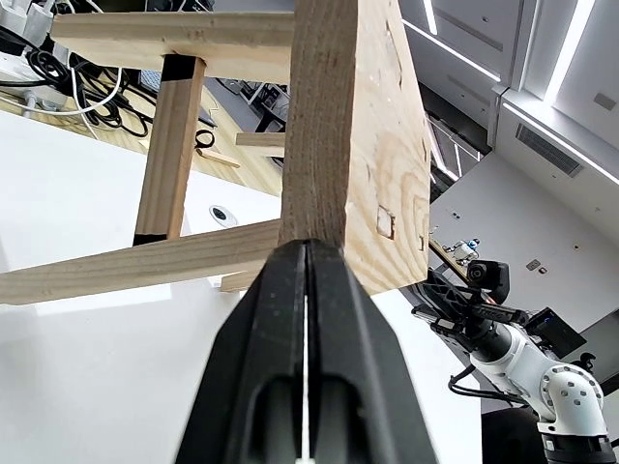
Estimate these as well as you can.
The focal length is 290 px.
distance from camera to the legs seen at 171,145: 17 centimetres
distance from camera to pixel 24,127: 32 centimetres
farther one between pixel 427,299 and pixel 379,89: pixel 427,299
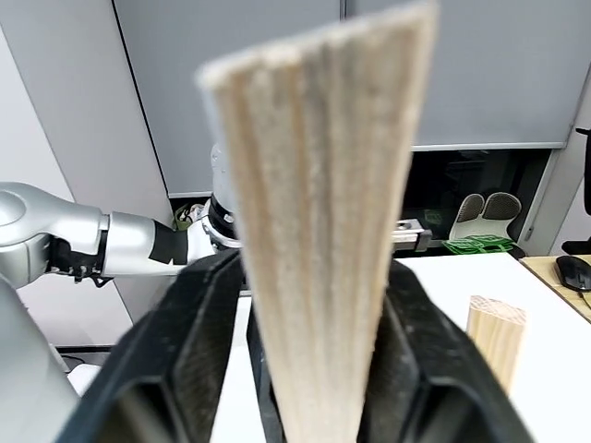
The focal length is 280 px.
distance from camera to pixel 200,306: 6 centimetres
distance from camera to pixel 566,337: 45 centimetres
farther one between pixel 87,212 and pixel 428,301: pixel 87,212
